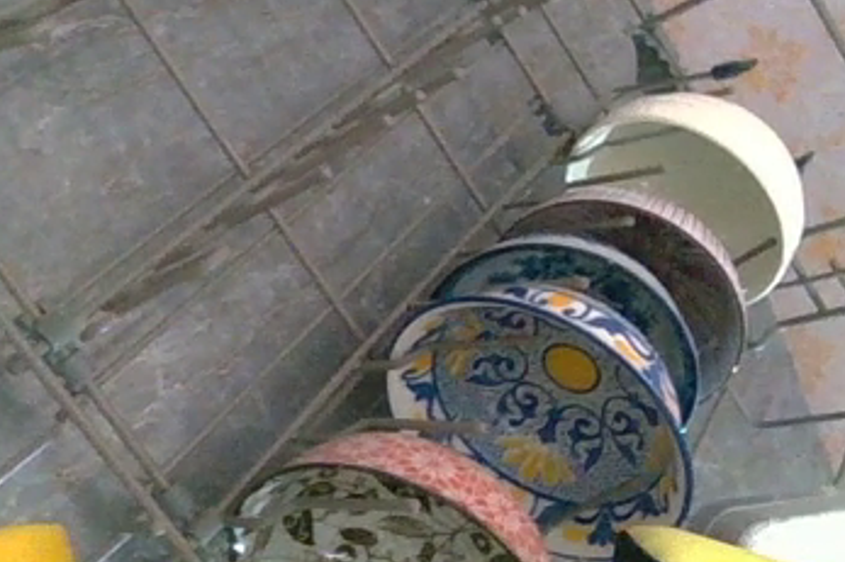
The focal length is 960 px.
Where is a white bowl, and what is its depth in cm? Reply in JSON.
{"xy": [722, 164], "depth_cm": 43.0}
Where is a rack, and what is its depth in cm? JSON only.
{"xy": [45, 173], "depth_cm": 37.6}
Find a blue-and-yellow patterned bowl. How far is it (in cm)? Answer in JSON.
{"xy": [563, 400], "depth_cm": 39.7}
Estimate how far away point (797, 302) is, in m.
0.714
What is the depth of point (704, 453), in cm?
57.1
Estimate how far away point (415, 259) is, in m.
0.479
